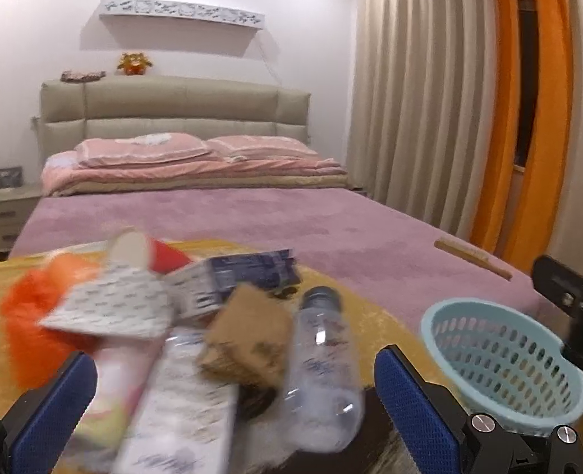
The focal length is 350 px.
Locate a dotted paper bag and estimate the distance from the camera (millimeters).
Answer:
(111, 305), 217 millimeters

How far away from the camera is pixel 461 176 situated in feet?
6.191

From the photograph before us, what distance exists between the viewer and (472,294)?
894 millimetres

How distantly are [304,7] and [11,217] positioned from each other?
259.1cm

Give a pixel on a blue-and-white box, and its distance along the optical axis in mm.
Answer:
(237, 274), 254 mm

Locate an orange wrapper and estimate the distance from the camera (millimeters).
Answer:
(30, 322), 179 millimeters

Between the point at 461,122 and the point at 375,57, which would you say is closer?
the point at 461,122

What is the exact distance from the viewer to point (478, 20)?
1.561 metres

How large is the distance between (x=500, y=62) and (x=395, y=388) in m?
2.167

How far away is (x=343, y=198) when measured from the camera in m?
1.805

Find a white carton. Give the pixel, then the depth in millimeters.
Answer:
(175, 440), 150 millimeters

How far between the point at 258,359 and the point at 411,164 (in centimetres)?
228.9

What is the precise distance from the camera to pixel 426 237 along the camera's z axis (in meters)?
1.336

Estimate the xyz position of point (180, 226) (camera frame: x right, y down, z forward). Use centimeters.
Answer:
(-36.1, -3.8, 108.8)

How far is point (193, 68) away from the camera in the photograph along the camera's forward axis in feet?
6.932

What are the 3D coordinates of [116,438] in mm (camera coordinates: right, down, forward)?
(-89, 106, 142)

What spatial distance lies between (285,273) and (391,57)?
2438 millimetres

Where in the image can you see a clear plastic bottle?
[321,373]

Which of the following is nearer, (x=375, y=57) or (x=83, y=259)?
(x=83, y=259)

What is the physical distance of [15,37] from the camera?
140.2 cm

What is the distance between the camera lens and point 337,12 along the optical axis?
2490 millimetres

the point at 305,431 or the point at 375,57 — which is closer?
the point at 305,431
